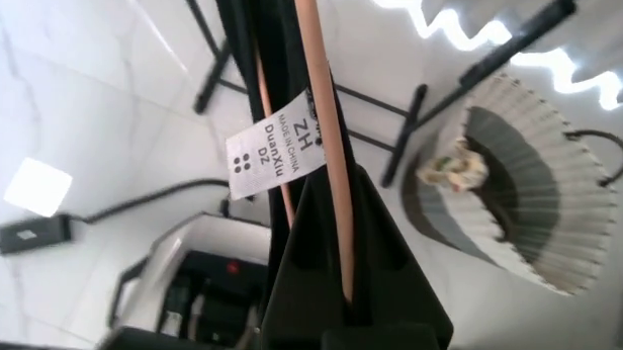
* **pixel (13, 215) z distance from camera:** 104.4 centimeters.
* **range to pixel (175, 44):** 116.0 centimeters.
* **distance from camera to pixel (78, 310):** 104.3 centimeters.
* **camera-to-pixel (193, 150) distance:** 112.8 centimeters.
